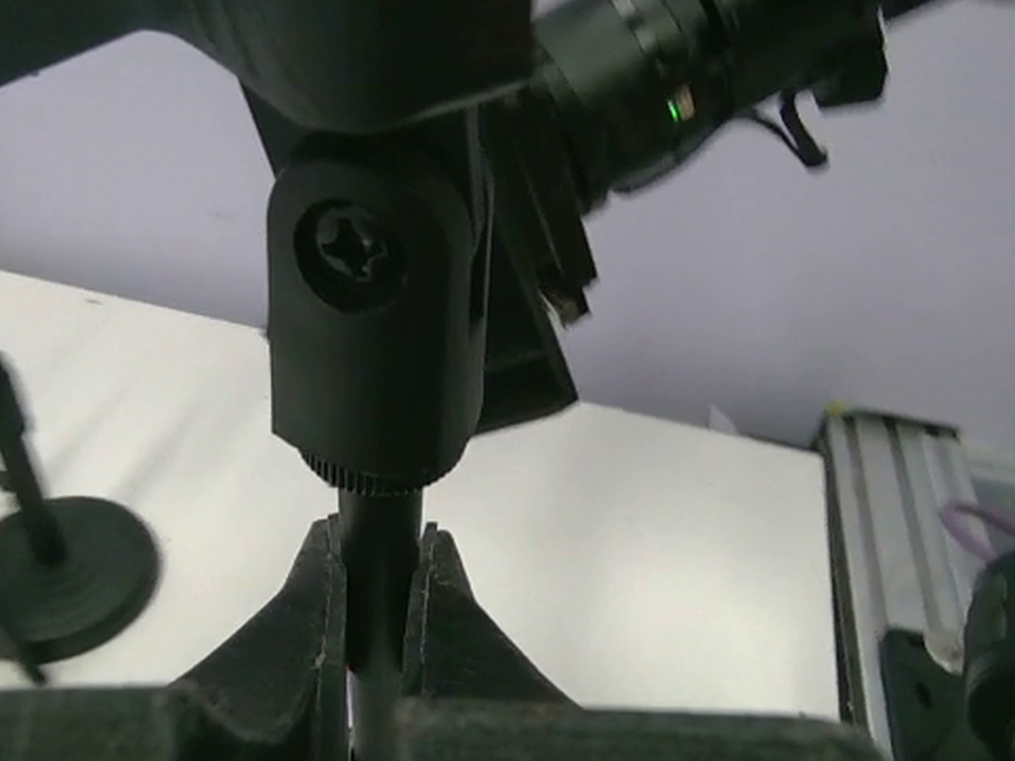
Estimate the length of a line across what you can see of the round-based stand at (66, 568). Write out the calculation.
Real size ≈ 8.8 cm
Opposite edges: (9, 623), (127, 512)
Size in pixels = √((127 - 9)² + (623 - 512)²) = 162 px
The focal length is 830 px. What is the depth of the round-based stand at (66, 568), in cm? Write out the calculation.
Depth = focal length · real size / size in pixels = 830 · 8.8 / 162 = 45.1 cm
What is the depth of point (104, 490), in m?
0.514
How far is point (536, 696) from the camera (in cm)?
8.0
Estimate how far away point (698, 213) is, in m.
0.550
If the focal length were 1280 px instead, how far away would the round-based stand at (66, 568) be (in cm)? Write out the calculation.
Depth = focal length · real size / size in pixels = 1280 · 8.8 / 162 = 69.5 cm
